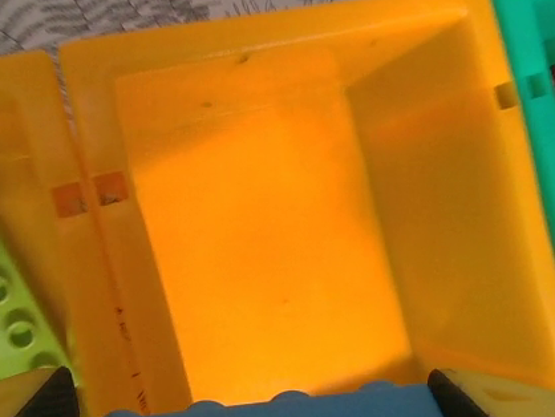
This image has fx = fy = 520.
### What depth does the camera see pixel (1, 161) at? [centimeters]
It's about 17.4 cm away.

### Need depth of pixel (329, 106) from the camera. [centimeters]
Estimated at 21.6 cm.

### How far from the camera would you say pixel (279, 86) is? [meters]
Estimated at 0.179 m.

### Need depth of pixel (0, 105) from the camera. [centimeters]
I'd say 11.2 cm.

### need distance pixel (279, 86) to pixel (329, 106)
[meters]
~0.042 m

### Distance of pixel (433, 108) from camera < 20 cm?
yes

